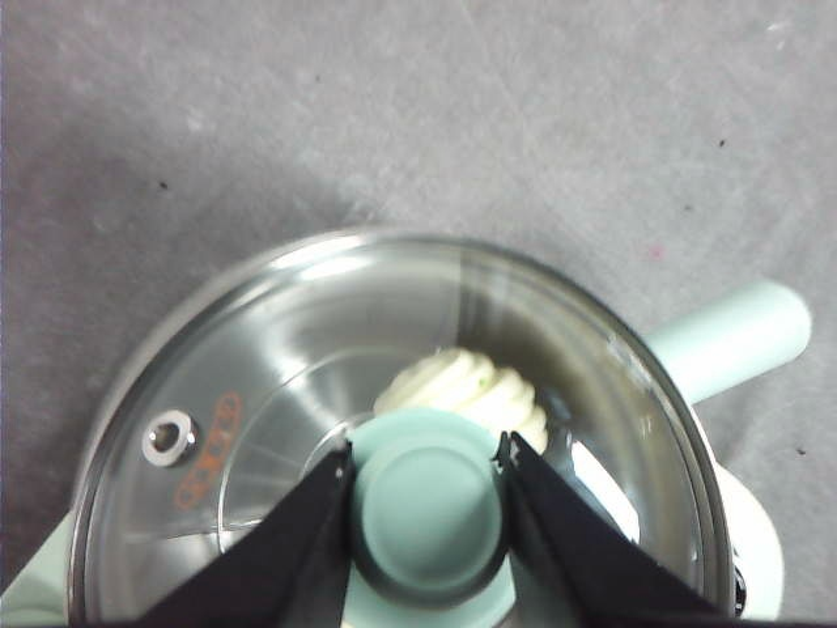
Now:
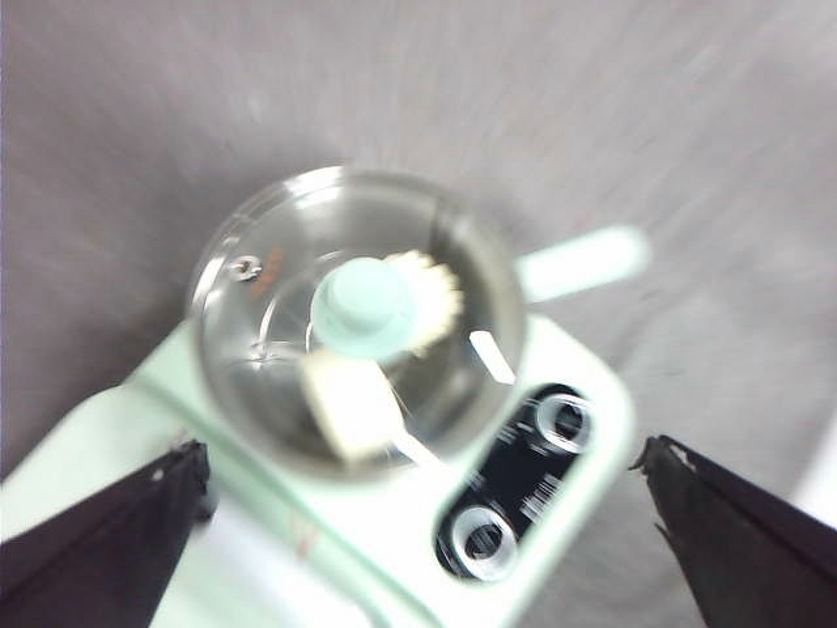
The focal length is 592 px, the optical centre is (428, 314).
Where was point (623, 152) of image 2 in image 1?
[696, 153]
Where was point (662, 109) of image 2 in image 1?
[738, 93]
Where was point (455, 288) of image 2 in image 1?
[535, 405]
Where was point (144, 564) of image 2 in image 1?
on the gripper
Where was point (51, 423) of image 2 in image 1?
out of view
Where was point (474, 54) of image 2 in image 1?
[489, 35]
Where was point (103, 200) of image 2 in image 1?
out of view
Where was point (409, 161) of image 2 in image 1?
[417, 186]
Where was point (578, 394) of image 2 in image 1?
hidden
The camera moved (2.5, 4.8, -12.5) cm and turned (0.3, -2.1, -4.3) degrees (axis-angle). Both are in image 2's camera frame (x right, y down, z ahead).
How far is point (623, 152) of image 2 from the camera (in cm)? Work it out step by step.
Match in image 1: (696, 153)
Lens distortion: small
Corrected for the turn = (696, 153) rotated by (-0.3, 2.1, 4.3) degrees = (734, 175)
Shift in x = 734 − 623 = 111 px
Pixels from centre = 734 − 428 = 306 px
Depth = (focal length × move right − pixels from centre × move ahead) / shift = (592 × 2.5 − 306 × (-12.5)) / 111 = (1480 − (-3825)) / 111 = 5305 / 111 = 47.8 cm
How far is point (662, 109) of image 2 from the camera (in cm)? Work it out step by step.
Match in image 1: (738, 93)
Lens distortion: small
Corrected for the turn = (738, 93) rotated by (-0.3, 2.1, 4.3) degrees = (782, 117)
Shift in x = 782 − 662 = 120 px
Pixels from centre = 782 − 428 = 354 px
Depth = (focal length × move right − pixels from centre × move ahead) / shift = (592 × 2.5 − 354 × (-12.5)) / 120 = (1480 − (-4425)) / 120 = 5905 / 120 = 49.2 cm
